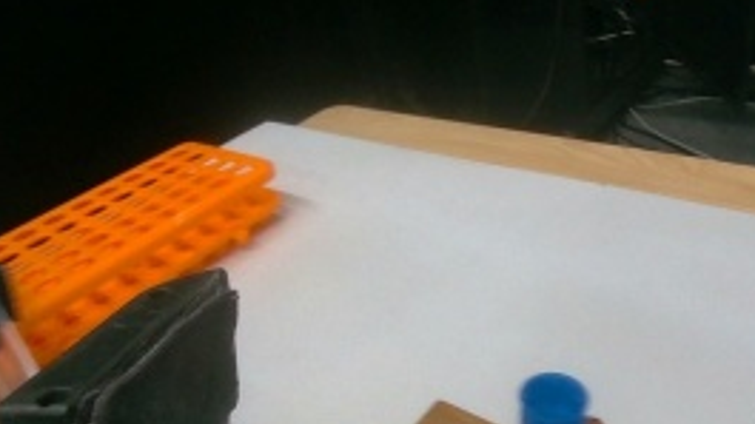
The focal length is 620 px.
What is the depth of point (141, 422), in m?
0.067
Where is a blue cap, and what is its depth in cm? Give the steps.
Position in the image: (554, 391)
Endpoints: (522, 419), (582, 419)
Apparent size = 582 - 522 = 60 px
True size ≈ 1.4 cm
Distance = focal length · true size / apparent size = 620 · 1.4 / 60 = 14.5 cm
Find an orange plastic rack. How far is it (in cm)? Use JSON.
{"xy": [158, 220], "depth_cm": 42.4}
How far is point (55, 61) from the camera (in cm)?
102.0
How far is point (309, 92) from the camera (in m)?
1.569
